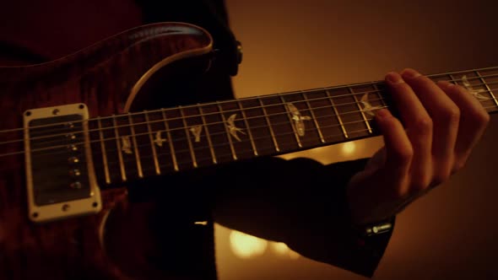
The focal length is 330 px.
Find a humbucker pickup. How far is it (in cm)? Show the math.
Position in the image: (59, 164)
Endpoints: (55, 106), (63, 218)
Size in pixels = sqrt((63 - 55)**2 + (218 - 106)**2) = 112 px
Real size ~ 8.7 cm
Depth = focal length * real size / size in pixels = 330 * 8.7 / 112 = 25.6 cm
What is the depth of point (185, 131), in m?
0.29
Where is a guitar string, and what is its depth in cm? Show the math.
Position in the image: (213, 115)
Endpoints: (10, 142), (381, 98)
Size in pixels = sqrt((381 - 10)**2 + (142 - 98)**2) = 374 px
Real size ~ 31.7 cm
Depth = focal length * real size / size in pixels = 330 * 31.7 / 374 = 28.0 cm
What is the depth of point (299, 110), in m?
0.32
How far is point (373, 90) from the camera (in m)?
0.34
